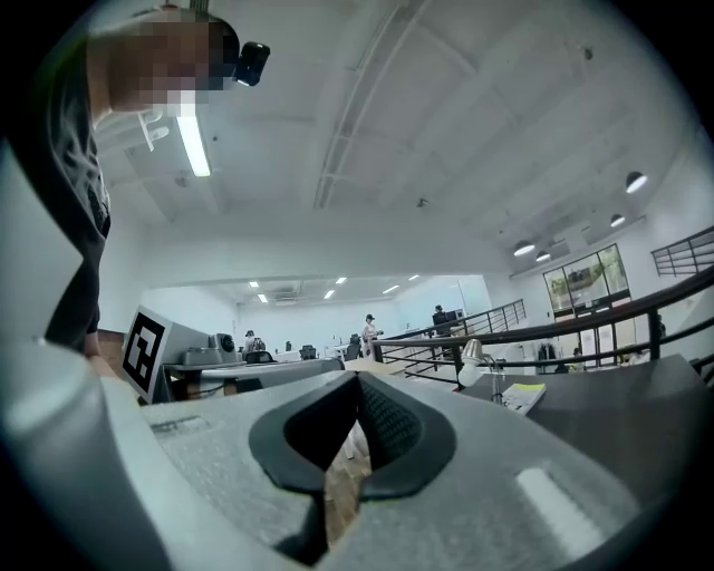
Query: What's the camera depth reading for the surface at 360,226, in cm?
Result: 295 cm
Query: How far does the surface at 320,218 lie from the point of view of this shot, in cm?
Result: 271 cm
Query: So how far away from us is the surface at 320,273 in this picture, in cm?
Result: 255 cm
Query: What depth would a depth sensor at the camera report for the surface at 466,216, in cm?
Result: 372 cm
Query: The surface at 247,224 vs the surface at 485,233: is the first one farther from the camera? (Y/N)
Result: N
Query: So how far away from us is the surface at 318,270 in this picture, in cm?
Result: 254 cm
